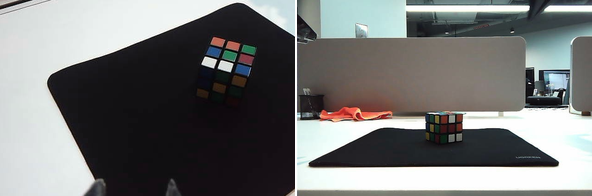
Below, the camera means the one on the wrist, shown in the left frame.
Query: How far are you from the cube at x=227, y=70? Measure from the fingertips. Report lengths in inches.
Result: Roughly 10.0 inches.
